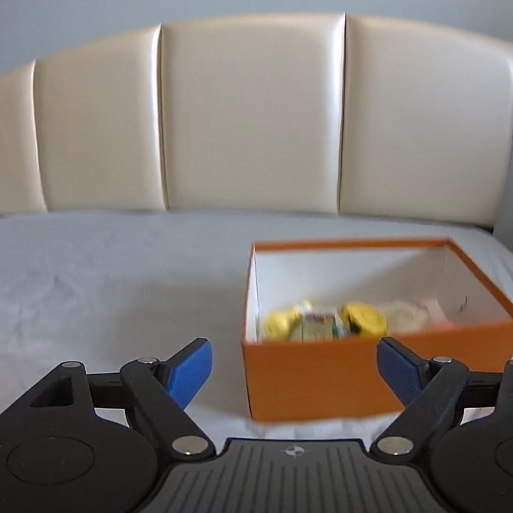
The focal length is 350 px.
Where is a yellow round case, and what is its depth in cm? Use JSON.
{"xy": [364, 317], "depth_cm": 41.5}
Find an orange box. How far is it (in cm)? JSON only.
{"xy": [316, 382], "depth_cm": 31.5}
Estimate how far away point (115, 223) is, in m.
0.86
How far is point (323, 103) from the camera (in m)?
0.77
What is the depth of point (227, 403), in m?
0.36
